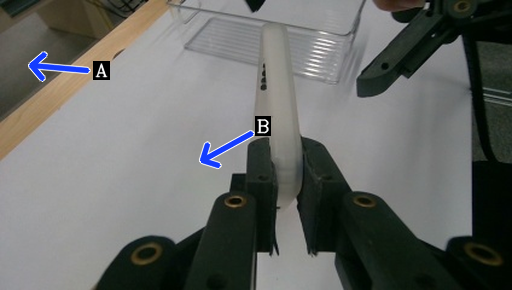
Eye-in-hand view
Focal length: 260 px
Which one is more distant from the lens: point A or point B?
Point A
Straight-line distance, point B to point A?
Approximately 176.5 cm
